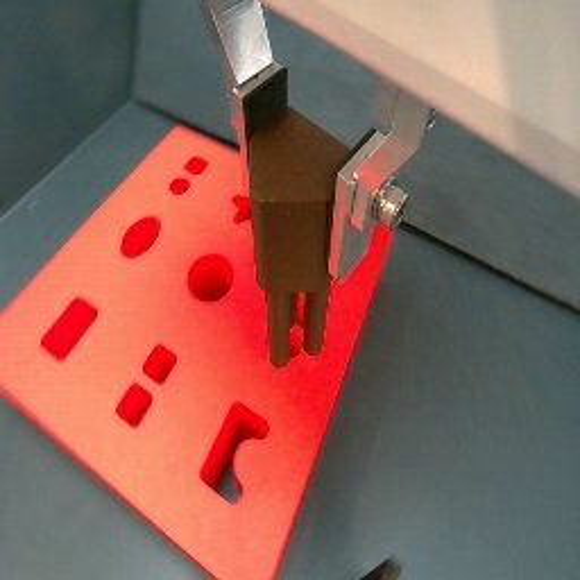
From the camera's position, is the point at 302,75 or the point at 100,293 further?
the point at 302,75

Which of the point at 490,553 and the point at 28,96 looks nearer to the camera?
the point at 490,553

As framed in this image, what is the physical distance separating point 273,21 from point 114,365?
0.32 m

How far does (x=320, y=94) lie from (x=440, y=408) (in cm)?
26.2

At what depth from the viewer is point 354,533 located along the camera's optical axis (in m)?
0.24

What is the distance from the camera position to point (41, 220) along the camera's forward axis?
36.1 centimetres

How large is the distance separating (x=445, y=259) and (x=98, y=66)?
1.400ft

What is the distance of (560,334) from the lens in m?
0.32

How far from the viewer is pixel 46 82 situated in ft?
1.23

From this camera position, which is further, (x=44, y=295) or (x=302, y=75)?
(x=302, y=75)

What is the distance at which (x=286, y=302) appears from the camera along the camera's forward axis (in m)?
0.17

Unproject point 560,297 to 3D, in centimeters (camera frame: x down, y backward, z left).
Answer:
(0.6, -32.7, -25.9)

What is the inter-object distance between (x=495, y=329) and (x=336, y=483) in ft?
0.60

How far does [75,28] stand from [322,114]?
281 mm

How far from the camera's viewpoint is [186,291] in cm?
26.4

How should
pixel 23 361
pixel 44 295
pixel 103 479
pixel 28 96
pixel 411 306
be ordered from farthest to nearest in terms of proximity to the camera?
pixel 28 96
pixel 411 306
pixel 44 295
pixel 23 361
pixel 103 479

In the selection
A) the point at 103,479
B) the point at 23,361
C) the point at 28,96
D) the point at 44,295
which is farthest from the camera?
the point at 28,96

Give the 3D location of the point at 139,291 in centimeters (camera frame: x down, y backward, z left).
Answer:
(0.1, -26.3, 10.7)

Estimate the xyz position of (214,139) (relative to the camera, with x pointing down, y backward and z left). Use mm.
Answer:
(-139, -436, 86)

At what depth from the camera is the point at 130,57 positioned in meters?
0.45

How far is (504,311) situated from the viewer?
0.33 meters

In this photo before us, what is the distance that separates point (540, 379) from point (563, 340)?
0.04m

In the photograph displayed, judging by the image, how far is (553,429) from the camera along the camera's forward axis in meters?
0.28
